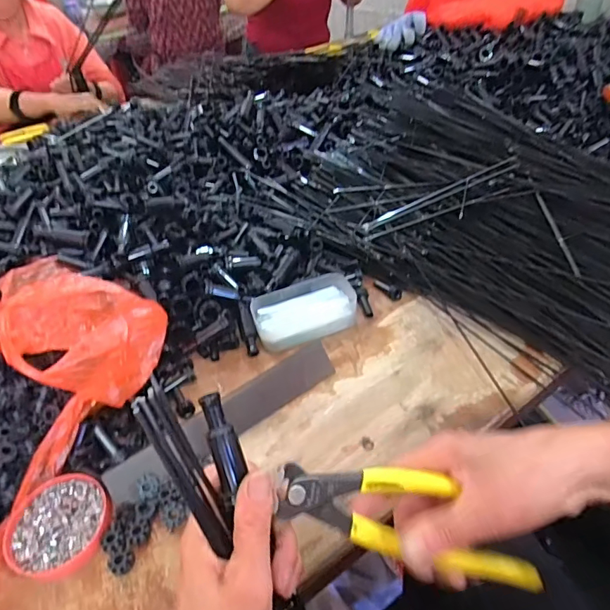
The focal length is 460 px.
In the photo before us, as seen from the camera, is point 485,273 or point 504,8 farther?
point 504,8

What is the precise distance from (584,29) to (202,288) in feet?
4.09

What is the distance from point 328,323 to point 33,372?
0.968 ft

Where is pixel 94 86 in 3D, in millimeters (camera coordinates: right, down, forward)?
(-626, -648, 1378)

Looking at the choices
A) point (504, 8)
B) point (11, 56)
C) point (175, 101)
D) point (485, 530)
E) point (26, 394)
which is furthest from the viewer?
point (11, 56)

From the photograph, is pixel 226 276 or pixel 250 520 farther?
pixel 226 276

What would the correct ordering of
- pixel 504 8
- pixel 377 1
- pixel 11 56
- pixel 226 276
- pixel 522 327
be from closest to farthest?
pixel 522 327, pixel 226 276, pixel 504 8, pixel 11 56, pixel 377 1

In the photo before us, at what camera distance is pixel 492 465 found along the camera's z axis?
0.26m

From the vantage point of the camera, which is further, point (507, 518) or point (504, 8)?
point (504, 8)

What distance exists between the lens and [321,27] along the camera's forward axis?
67.62 inches

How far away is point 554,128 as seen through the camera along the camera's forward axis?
79.9 centimetres

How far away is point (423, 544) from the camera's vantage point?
242 mm

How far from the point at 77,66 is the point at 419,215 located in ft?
3.56

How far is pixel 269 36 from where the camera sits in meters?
1.72

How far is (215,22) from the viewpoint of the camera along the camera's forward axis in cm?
200.4

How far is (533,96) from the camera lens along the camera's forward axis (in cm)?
83.6

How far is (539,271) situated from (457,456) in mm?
320

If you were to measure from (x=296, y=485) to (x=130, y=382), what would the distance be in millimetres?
235

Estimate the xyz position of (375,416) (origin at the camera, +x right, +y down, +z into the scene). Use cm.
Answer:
(6.9, 10.9, 45.0)

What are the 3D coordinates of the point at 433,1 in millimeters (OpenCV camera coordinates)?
(317, -750, 1149)

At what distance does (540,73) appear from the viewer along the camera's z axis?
0.85 m

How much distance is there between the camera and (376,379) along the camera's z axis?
0.48 meters

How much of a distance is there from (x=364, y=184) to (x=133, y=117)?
0.40m
